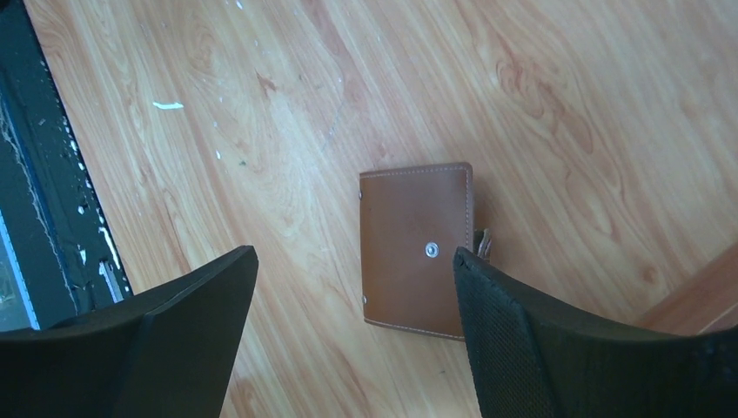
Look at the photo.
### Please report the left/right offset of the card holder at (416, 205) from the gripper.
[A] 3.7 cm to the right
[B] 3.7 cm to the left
[A] 3.7 cm to the right

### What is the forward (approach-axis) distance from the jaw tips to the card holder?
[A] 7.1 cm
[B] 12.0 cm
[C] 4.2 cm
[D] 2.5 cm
[A] 7.1 cm

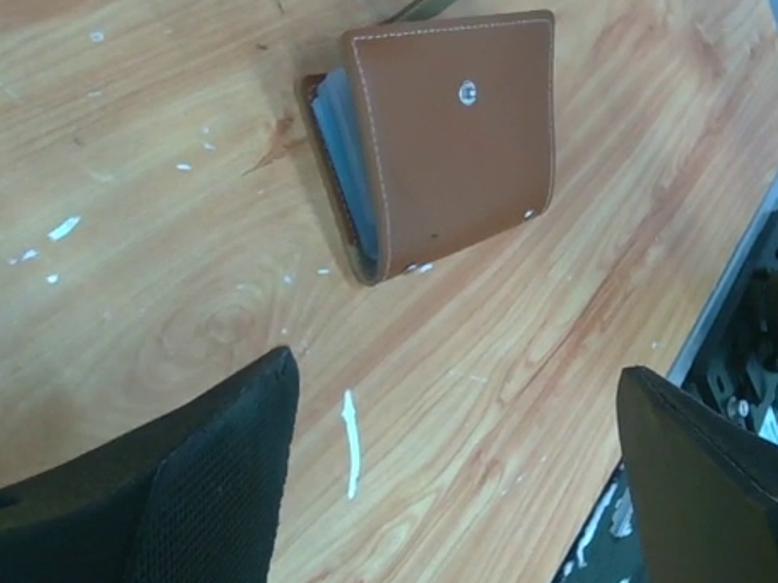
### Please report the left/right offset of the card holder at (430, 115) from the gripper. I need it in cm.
1.2 cm to the left

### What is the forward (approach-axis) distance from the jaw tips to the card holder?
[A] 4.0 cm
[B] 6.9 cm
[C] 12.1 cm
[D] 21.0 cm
[C] 12.1 cm

